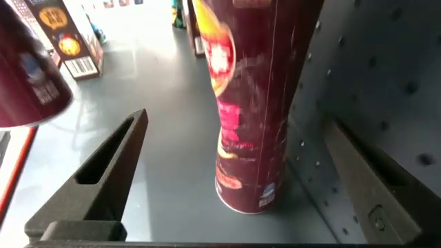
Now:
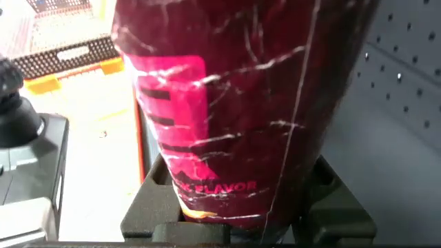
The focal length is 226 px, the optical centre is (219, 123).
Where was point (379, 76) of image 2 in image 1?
hidden
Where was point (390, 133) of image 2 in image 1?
hidden
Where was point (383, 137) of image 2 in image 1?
hidden
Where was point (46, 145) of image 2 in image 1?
out of view
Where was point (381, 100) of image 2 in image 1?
hidden
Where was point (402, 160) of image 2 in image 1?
hidden
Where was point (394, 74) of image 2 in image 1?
hidden
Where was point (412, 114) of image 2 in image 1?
hidden
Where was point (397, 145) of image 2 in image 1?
hidden
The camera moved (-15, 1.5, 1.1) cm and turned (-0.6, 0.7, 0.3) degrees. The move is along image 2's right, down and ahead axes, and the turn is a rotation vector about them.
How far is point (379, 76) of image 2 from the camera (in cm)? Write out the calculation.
Same point in image 1: hidden, so can't triangulate
Depth by eye ≈ 28.8 cm
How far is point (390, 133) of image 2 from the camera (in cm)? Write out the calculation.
Same point in image 1: hidden, so can't triangulate
Depth by eye ≈ 28.2 cm
